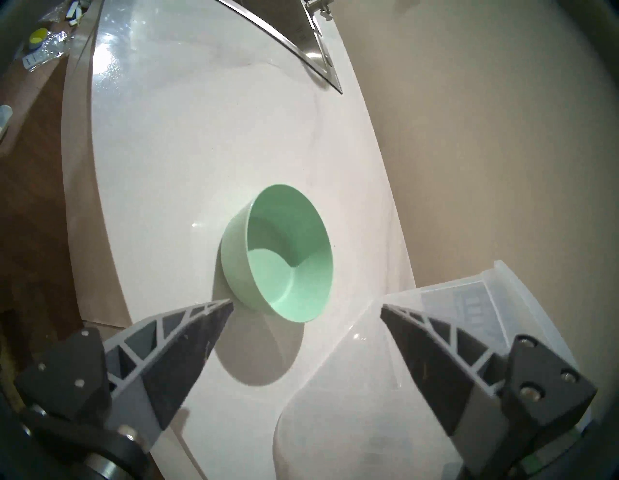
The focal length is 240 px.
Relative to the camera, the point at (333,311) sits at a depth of 32.1 cm.
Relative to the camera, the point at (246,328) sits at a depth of 19.5 cm.
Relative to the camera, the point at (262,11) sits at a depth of 34.1 cm.
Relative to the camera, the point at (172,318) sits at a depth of 8.1 cm.
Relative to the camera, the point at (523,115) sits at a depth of 70.0 cm.
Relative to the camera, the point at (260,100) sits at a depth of 28.6 cm.
